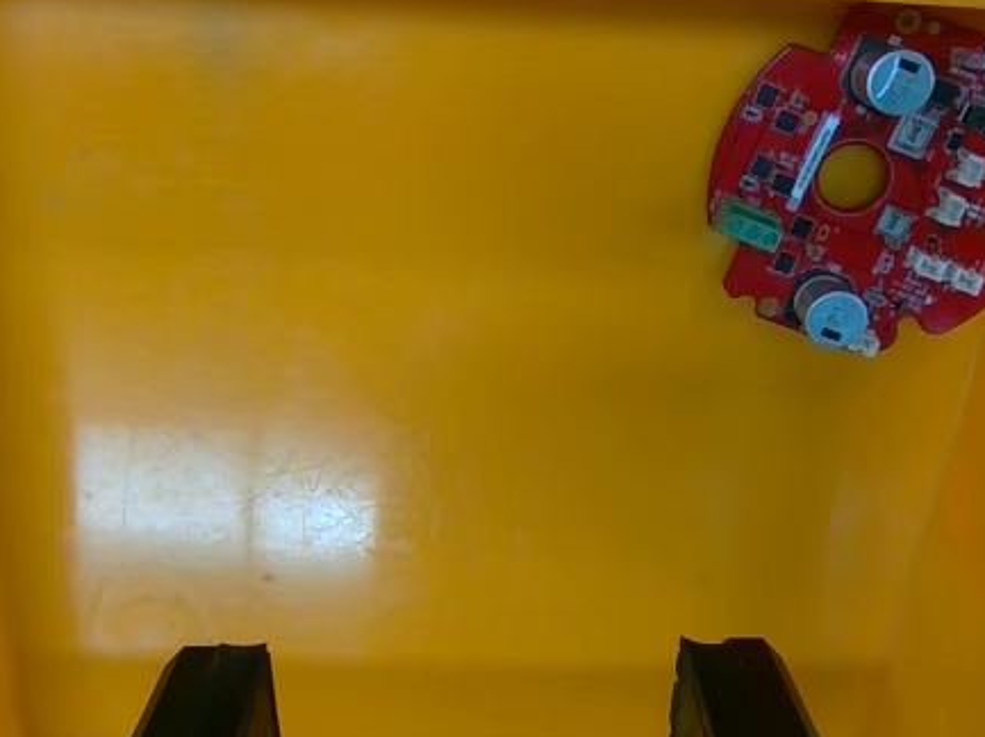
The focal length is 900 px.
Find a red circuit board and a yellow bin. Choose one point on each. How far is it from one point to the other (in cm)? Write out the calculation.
Red circuit board: pixel (765, 142), depth ≈ 24.1 cm
Yellow bin: pixel (349, 67), depth ≈ 23.3 cm
Difference across the image ≈ 11.3 cm
Depth difference = 24.1 − 23.3 = 0.8 cm
Distance = √(difference across the image² + depth difference²) = √(11.3² + 0.8²) = 11.3 cm
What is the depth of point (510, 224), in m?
0.250
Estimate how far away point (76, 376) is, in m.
0.262
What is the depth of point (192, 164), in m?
0.241
